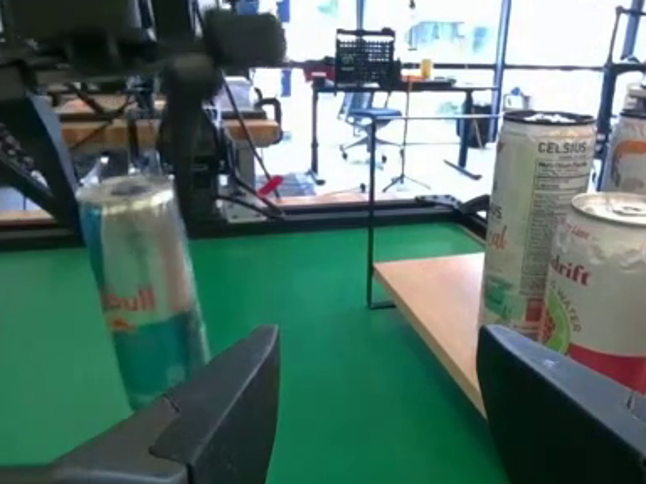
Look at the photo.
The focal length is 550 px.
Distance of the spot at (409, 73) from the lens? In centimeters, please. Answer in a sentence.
Relative to the camera, the spot at (409, 73) sits at a depth of 341.3 cm.
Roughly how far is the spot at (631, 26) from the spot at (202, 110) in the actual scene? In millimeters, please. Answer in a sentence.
The straight-line distance between the spot at (631, 26) and the spot at (202, 110) is 3622 mm.
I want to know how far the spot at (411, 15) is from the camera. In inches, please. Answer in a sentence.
The depth of the spot at (411, 15) is 138.6 in.
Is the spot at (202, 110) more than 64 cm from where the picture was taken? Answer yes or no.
no
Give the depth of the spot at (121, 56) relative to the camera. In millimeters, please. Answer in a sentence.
Along the camera's viewing axis, the spot at (121, 56) is 277 mm out.
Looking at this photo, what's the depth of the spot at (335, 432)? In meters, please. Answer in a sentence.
Measured from the camera, the spot at (335, 432) is 0.364 m away.
